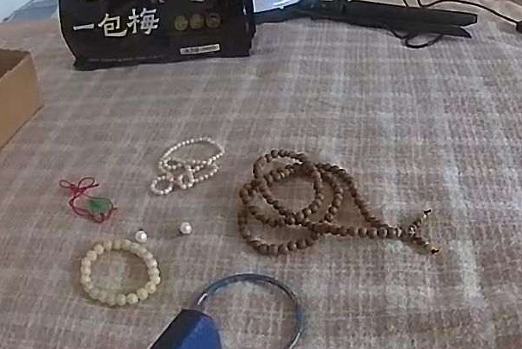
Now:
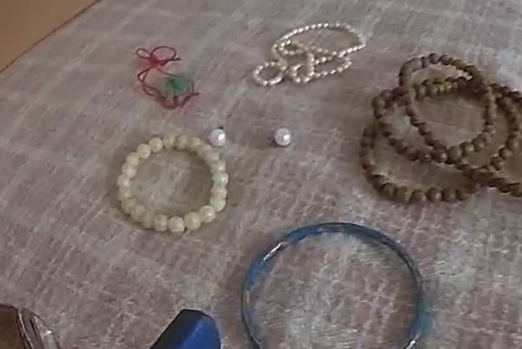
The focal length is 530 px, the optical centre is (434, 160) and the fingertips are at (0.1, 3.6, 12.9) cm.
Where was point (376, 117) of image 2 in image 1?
[244, 203]
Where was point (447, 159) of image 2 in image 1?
[296, 221]
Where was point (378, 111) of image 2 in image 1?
[245, 198]
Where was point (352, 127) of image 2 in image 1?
[229, 212]
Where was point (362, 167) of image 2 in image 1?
[242, 237]
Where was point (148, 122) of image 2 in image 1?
[87, 235]
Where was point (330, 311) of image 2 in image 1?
[246, 327]
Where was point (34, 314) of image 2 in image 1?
out of view
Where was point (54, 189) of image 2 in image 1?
[33, 294]
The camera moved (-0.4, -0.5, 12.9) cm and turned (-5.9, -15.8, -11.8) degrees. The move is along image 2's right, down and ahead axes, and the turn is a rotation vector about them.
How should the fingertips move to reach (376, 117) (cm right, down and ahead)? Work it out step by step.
In image 1: (244, 203)
Lens distortion: too large to triangulate
Estimated depth ~ 25.8 cm
Right of the camera = (x - centre x) * depth / focal length = (376 - 434) * 25.8 / 530 = -2.8 cm
Down from the camera = (y - centre y) * depth / focal length = (117 - 160) * 25.8 / 530 = -2.1 cm
From the fingertips = (right, down, depth) - fingertips = (-2.8, -2.1, 25.8) - (0.1, 3.6, 12.9) = (-2.9, -5.7, 12.9) cm
Between the fingers? no
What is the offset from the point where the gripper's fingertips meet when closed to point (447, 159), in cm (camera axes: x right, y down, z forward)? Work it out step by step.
In image 1: (296, 221)
Lens distortion: small
With the camera's turn undone = (296, 221) rotated by (5.9, 15.8, 11.8) degrees = (441, 151)
Shift in y = 151 - 159 = -8 px, too small to triangulate
Estimated depth ~ 24.1 cm
Right of the camera = (x - centre x) * depth / focal length = (447 - 434) * 24.1 / 530 = 0.6 cm
Down from the camera = (y - centre y) * depth / focal length = (159 - 160) * 24.1 / 530 = 0.0 cm
From the fingertips = (right, down, depth) - fingertips = (0.6, 0.0, 24.1) - (0.1, 3.6, 12.9) = (0.5, -3.6, 11.2) cm
Between the fingers? no
